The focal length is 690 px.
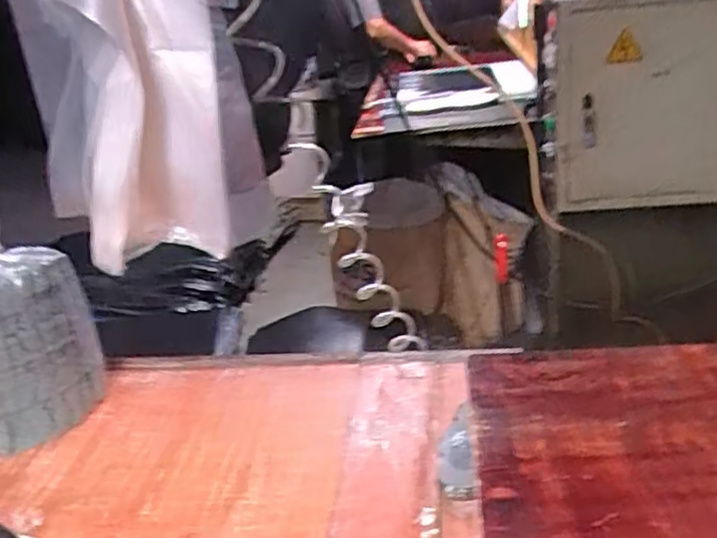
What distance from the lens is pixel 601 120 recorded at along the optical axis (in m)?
1.571

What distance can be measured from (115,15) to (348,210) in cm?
187.9

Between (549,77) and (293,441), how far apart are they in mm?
1027

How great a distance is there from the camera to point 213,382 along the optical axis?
130.2 cm

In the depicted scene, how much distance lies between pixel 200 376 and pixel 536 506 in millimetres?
842

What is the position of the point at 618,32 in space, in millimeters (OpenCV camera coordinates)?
(540, -489, 1427)

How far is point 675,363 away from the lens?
76.8 centimetres

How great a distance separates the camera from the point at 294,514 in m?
0.941

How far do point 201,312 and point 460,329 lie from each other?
3.407ft

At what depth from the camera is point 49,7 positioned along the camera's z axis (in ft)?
2.877

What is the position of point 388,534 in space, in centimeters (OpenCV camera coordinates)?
(3.9, 34.8, 90.9)

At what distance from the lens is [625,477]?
62.5 centimetres

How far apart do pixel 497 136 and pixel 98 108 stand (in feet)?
4.240

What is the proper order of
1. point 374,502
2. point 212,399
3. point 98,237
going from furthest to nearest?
point 212,399
point 98,237
point 374,502

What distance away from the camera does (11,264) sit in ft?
3.638

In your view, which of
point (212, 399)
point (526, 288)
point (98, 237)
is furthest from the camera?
point (526, 288)

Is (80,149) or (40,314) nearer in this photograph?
(80,149)

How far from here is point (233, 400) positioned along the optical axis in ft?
4.057

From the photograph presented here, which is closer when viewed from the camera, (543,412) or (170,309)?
(543,412)

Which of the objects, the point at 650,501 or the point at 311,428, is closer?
the point at 650,501

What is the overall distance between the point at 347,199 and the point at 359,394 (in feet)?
4.762

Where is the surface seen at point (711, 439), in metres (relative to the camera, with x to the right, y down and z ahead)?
(0.335, 0.162, 0.652)

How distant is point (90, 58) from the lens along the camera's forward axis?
89.2 centimetres
